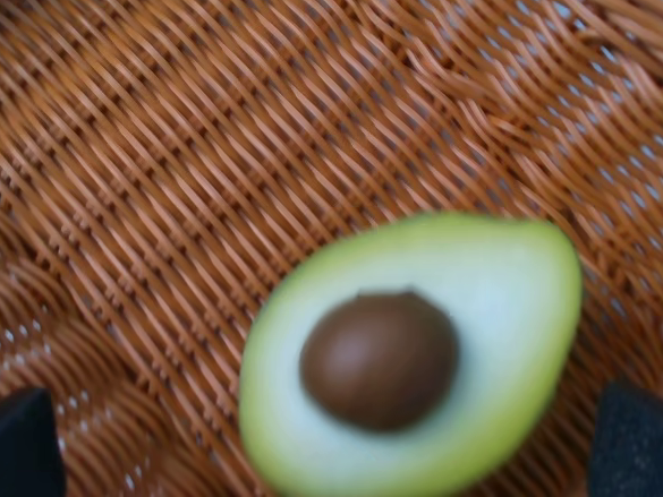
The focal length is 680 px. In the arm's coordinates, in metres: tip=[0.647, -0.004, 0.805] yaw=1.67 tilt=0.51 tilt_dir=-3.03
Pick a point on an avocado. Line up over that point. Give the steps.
Avocado: at (418, 350)
Spot straight below the gripper: (325, 383)
Error right in the picture ≈ 0.021 m
Error up in the picture ≈ 0.008 m
Picture right, in the arm's axes = (cos(yaw), sin(yaw)) = (cos(1.67), sin(1.67)) = (-0.099, 0.995)
Picture up, in the arm's axes = (-sin(yaw), cos(yaw)) = (-0.995, -0.099)
Move = error right × picture right + error up × picture up = 0.021 × (-0.099, 0.995) + 0.008 × (-0.995, -0.099) = (-0.010, 0.020) m
Goal = tip + move = (0.647, -0.004) + (-0.010, 0.020) = (0.637, 0.016) m
Distance to move = √((-0.010)² + 0.020²) = 0.022 m
Lined up to begin with (within 0.02 m)? 0.022 ≥ 0.02, so no
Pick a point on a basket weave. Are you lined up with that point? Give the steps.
Basket weave: at (170, 123)
Spot straight below the gripper: (325, 383)
Error right in the picture ≈ -0.047 m
Error up in the picture ≈ 0.075 m
Picture right, in the arm's axes = (cos(yaw), sin(yaw)) = (cos(1.67), sin(1.67)) = (-0.099, 0.995)
Picture up, in the arm's axes = (-sin(yaw), cos(yaw)) = (-0.995, -0.099)
Move = error right × picture right + error up × picture up = -0.047 × (-0.099, 0.995) + 0.075 × (-0.995, -0.099) = (-0.070, -0.054) m
Goal = tip + move = (0.647, -0.004) + (-0.070, -0.054) = (0.577, -0.058) m
Distance to move = √((-0.070)² + (-0.054)²) = 0.088 m
Lined up (within 0.02 m)? 0.088 ≥ 0.02, so no
